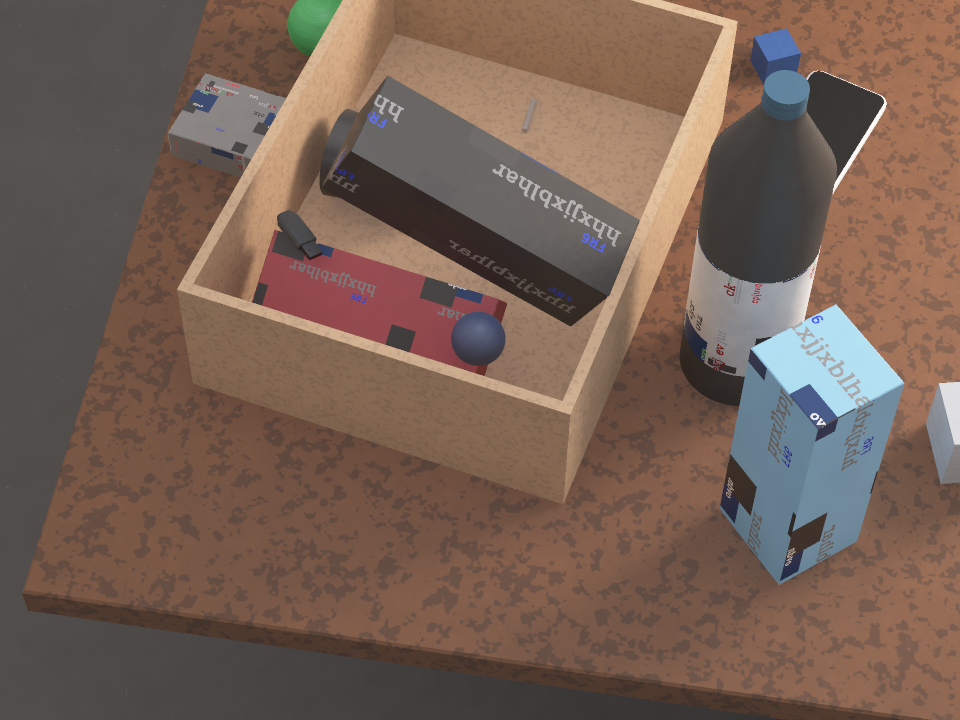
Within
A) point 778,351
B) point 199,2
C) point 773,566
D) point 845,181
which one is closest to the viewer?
point 778,351

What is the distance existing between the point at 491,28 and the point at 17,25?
42.08 inches

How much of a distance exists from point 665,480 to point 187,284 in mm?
381

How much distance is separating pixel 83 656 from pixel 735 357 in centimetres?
89.5

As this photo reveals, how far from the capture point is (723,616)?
155.9 cm

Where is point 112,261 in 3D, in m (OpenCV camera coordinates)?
(-0.421, -0.113, 2.502)

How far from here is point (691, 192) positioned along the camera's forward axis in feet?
5.82

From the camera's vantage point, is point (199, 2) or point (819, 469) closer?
point (819, 469)

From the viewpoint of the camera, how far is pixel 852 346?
1443 millimetres

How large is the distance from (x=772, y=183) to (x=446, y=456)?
12.98 inches

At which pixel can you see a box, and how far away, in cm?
(808, 442), 142.7 cm

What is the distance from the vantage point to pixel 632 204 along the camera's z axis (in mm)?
1771

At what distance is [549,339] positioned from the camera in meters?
1.69

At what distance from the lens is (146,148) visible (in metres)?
2.60

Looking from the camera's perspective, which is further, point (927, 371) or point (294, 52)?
point (294, 52)

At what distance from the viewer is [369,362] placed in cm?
155.4

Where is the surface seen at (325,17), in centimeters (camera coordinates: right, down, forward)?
(-12.9, -28.5, 181.9)

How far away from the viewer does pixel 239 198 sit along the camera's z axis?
1620 mm
